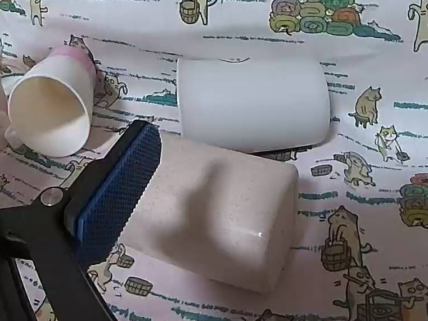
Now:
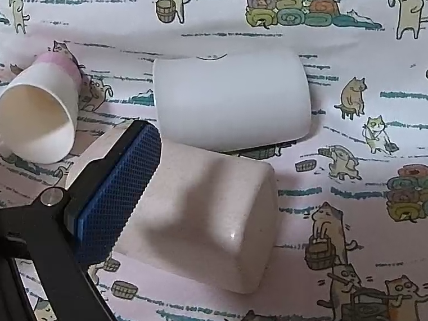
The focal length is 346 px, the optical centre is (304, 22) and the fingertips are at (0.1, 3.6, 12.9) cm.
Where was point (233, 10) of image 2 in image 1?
[257, 15]
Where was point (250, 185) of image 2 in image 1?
[277, 186]
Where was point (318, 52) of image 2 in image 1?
[337, 60]
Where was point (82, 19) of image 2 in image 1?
[103, 15]
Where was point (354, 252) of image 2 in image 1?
[369, 254]
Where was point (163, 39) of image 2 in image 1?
[185, 39]
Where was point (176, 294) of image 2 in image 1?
[192, 292]
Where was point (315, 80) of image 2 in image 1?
[332, 87]
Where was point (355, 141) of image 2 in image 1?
[368, 149]
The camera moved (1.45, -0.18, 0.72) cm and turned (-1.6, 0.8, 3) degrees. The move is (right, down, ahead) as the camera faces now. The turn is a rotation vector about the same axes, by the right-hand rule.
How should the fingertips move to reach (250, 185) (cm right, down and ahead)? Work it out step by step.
Same point in image 1: (277, 186)
Lens distortion: too large to triangulate
Depth by eye ≈ 15.1 cm
Right of the camera ≈ -2.6 cm
Down from the camera ≈ 7.8 cm
Offset = (right, down, depth) − fingertips = (-2.6, 7.8, 15.1) − (0.1, 3.6, 12.9) = (-2.7, 4.2, 2.2) cm
Would closing now pinch that exact spot? no
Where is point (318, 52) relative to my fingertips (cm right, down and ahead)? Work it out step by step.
Same point in image 1: (337, 60)
Lens distortion: small
Corrected for the turn = (337, 60) rotated by (1.6, -0.8, -3) degrees = (334, 49)
Parallax in x = 334 − 318 = 16 px
Pixels from centre = 334 − 304 = 30 px
Depth = (focal length × move right − pixels from centre × move ahead) / parallax = (346 × 1.45 − 30 × 0.72) / 16 = (501.7 − 21.6) / 16 = 480.1 / 16 = 30.0 cm
Right of the camera = (x − centre x) × depth / focal length = (318 − 304) × 30.0 / 346 = 1.2 cm
Down from the camera = (y − centre y) × depth / focal length = (52 − 22) × 30.0 / 346 = 2.6 cm
Offset = (right, down, depth) − fingertips = (1.2, 2.6, 30.0) − (0.1, 3.6, 12.9) = (1.1, -1.0, 17.1) cm
Would closing now pinch that exact spot? no
